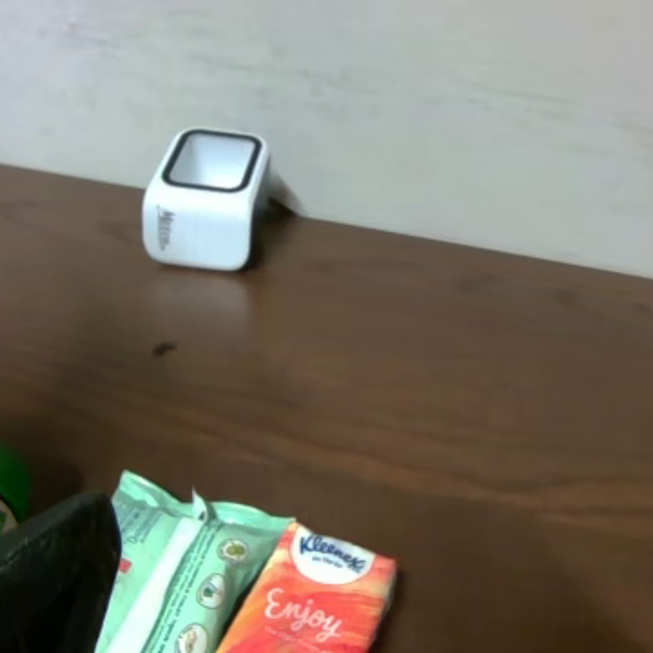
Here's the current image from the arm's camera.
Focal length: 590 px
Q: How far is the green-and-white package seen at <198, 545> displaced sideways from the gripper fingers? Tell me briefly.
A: Roughly 8.3 cm left for the green-and-white package seen at <198, 545>.
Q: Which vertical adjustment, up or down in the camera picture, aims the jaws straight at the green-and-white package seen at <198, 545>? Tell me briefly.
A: Down.
